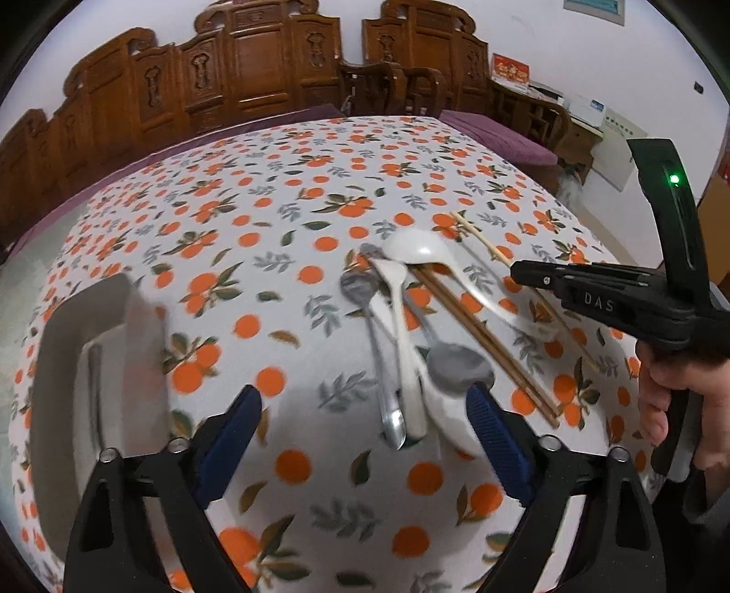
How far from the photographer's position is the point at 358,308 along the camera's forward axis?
209 millimetres

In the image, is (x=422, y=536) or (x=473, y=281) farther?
(x=473, y=281)

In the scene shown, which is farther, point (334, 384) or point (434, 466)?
point (334, 384)

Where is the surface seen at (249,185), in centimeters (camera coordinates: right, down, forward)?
(-15.1, -16.4, 32.0)

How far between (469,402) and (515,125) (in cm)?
145.7

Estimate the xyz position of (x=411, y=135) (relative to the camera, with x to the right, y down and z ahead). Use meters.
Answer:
(0.090, -0.336, 0.459)

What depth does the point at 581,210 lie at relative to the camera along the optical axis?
4.170ft

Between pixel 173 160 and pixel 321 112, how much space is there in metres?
0.700

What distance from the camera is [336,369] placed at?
179 mm

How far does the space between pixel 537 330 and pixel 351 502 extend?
191mm

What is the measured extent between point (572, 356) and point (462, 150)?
0.414m

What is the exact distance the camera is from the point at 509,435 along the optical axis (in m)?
0.077

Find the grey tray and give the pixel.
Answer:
(54, 365)

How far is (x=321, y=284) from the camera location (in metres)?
0.222

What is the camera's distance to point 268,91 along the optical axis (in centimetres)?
83.3

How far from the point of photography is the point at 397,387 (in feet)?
0.570

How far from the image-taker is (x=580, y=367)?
0.599ft

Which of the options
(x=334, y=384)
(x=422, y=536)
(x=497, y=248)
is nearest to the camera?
(x=422, y=536)
